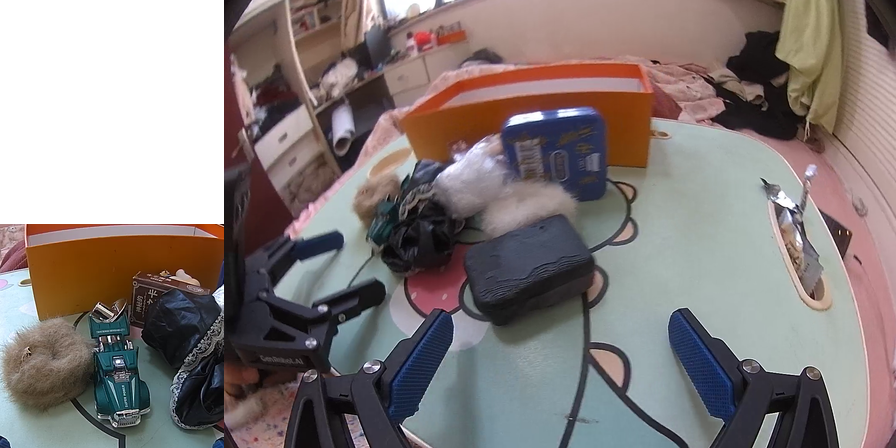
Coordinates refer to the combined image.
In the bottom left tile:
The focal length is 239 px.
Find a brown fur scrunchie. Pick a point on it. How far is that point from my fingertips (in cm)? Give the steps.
Where the fingertips would meet: pixel (109, 433), depth ≈ 13.1 cm
Brown fur scrunchie: pixel (46, 369), depth ≈ 11.8 cm
Forward = object depth − fingertip depth = 11.8 − 13.1 = -1.3 cm
Right of the fingertips ≈ -3.2 cm
Down from the fingertips ≈ -3.6 cm
Distance = √(forward² + right² + down²) = √((-1.3)² + (-3.2)² + (-3.6)²) = 5.0 cm
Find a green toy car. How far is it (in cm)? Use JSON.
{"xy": [120, 379], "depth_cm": 12.1}
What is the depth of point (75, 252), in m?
0.161
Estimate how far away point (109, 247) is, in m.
0.166
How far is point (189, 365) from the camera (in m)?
0.124
